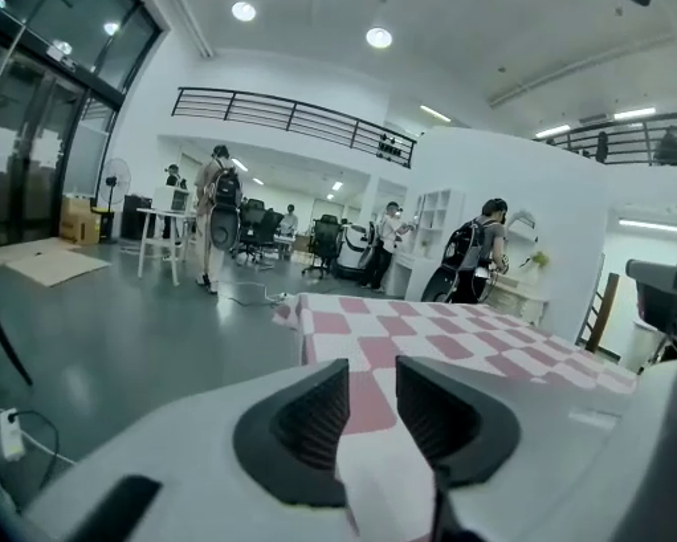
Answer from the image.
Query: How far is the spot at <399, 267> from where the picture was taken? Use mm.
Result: 3197 mm
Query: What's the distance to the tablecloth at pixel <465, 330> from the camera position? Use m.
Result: 0.430 m
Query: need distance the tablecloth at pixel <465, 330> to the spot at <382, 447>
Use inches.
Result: 14.9 in
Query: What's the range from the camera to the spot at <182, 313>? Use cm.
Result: 158.9 cm
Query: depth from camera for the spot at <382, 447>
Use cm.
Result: 16.8 cm
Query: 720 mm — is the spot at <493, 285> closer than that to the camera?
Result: no
